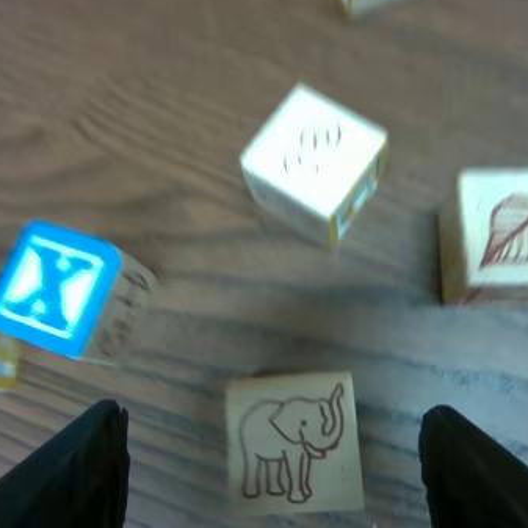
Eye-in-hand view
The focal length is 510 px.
(1) Not the length, the width: how wide is the letter cube seen at (x=74, y=287), in cm? Digits only.
Solution: 3.7
